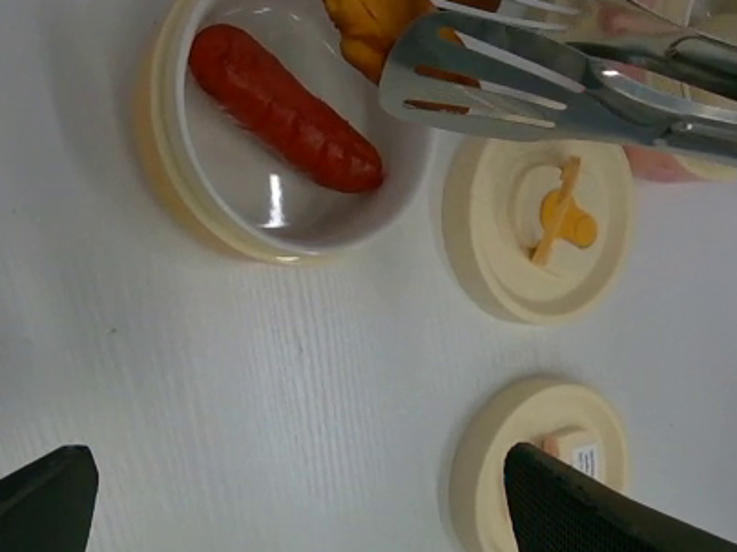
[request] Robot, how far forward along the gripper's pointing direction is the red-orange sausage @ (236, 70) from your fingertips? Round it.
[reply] 6 inches
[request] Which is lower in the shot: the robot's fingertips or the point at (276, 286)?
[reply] The robot's fingertips
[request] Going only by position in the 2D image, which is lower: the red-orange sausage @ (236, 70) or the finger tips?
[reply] The finger tips
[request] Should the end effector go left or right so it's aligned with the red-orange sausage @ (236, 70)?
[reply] Left
